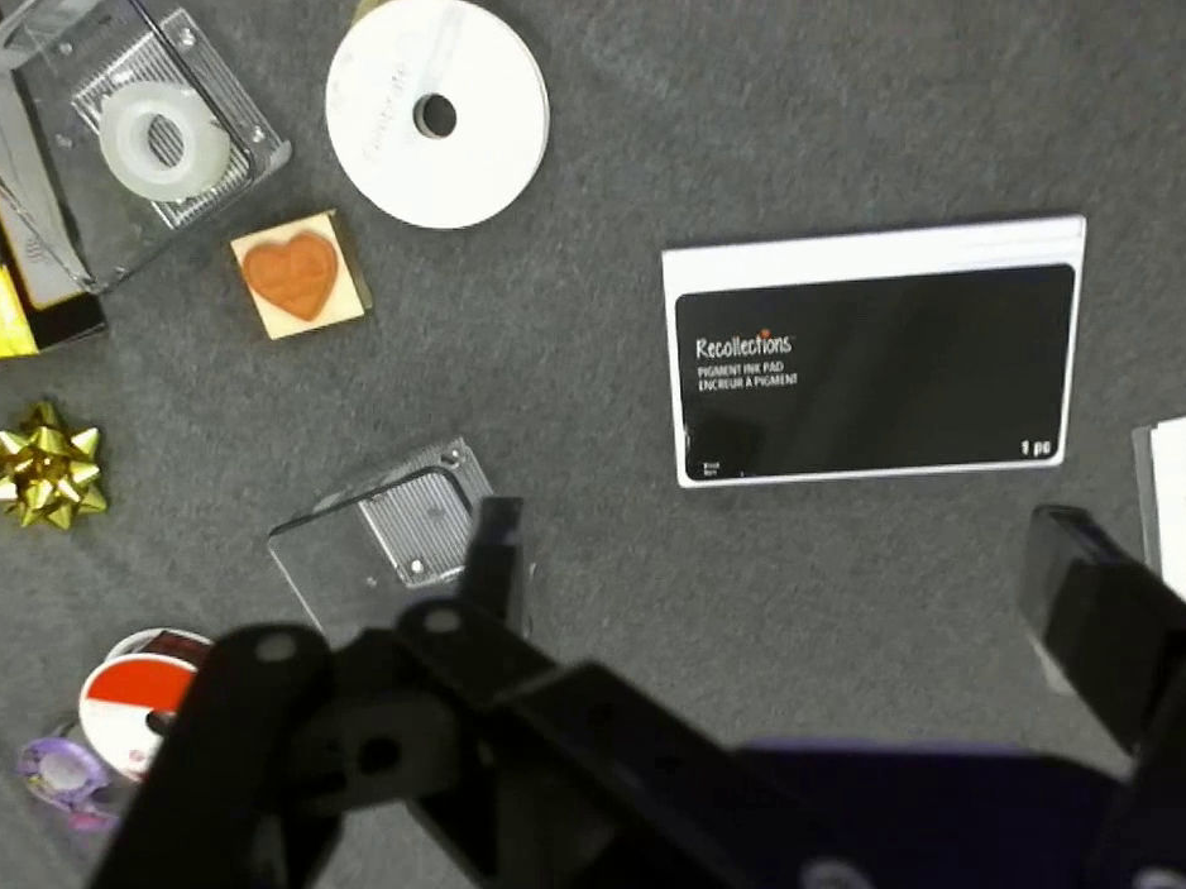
<question>Would you mind estimating how wide the reddish-brown heart is?</question>
<answer>4.0 cm</answer>
<question>Let me know the depth of the tape roll seen at [438, 90].</question>
<answer>41.4 cm</answer>
<question>From the reddish-brown heart seen at [291, 271], how far is the tape roll seen at [438, 90]?</question>
<answer>11.2 cm</answer>
<question>What depth does the camera see the reddish-brown heart at?</question>
<answer>44.7 cm</answer>
